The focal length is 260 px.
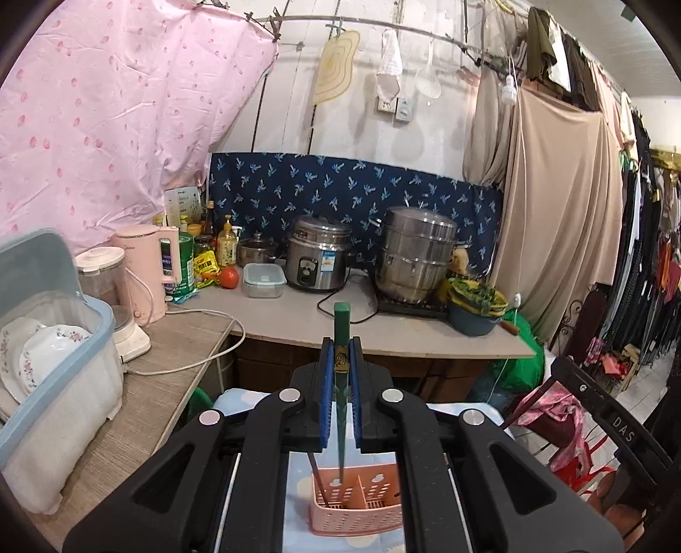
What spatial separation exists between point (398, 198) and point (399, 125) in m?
0.397

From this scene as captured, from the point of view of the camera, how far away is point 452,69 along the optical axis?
1004mm

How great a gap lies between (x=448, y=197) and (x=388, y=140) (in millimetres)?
406

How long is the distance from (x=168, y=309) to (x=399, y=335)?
70.9cm

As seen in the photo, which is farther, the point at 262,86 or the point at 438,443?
the point at 262,86

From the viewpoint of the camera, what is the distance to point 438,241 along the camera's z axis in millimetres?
845

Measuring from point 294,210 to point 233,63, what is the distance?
0.774 metres

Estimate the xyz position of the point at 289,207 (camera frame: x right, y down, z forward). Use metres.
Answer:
(-0.240, -0.316, 1.164)

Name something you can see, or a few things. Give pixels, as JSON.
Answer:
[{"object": "green chopstick", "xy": [341, 383]}, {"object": "pink utensil basket", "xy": [357, 511]}, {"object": "blue dotted tablecloth", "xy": [298, 523]}]

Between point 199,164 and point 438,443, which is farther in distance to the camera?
point 199,164

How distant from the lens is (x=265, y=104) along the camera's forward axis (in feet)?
3.489

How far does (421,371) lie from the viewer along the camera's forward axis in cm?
90.1

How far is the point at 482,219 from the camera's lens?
3.650 ft

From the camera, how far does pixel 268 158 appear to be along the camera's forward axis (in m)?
1.069

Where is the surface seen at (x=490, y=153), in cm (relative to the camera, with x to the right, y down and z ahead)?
(74.7, -61.3, 105.8)

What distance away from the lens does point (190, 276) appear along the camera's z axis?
2.470 ft

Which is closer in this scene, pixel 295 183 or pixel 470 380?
pixel 470 380

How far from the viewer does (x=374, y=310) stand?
936 mm
